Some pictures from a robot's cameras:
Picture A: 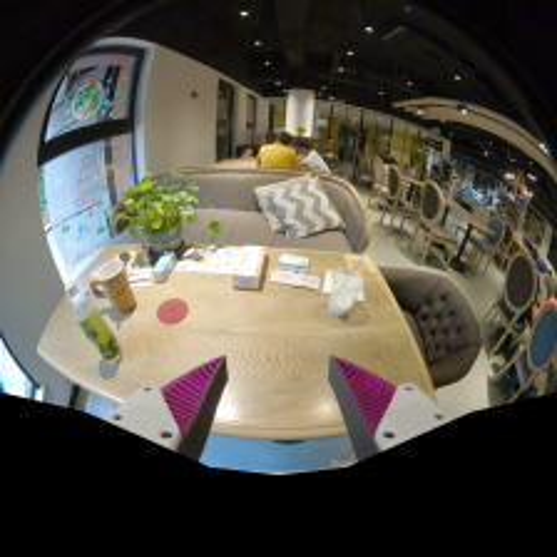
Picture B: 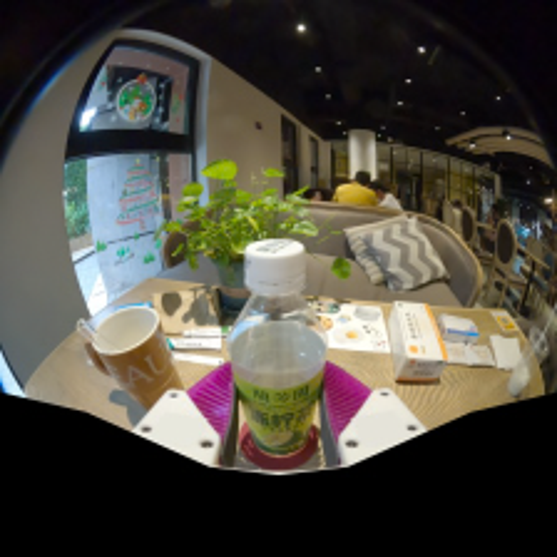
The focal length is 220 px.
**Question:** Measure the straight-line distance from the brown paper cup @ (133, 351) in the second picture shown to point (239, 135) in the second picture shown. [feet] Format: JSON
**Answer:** {"result_ft": 7.8}

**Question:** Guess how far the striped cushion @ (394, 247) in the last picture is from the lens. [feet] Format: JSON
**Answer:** {"result_ft": 3.3}

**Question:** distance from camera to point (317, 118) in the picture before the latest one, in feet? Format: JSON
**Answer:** {"result_ft": 15.5}

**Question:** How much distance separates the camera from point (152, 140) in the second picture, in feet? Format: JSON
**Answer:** {"result_ft": 3.4}

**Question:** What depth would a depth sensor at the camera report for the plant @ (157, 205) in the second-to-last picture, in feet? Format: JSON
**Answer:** {"result_ft": 1.9}

